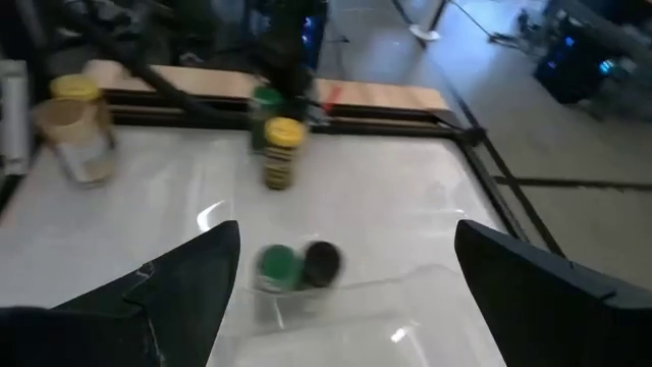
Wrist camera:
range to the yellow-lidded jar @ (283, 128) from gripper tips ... 0.356 m
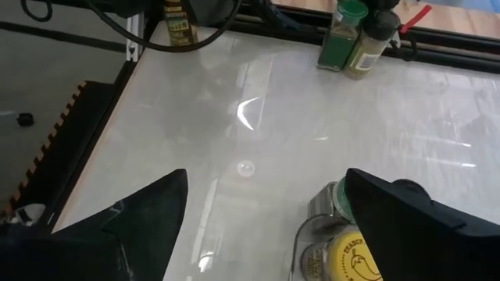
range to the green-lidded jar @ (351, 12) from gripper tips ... 0.338 m
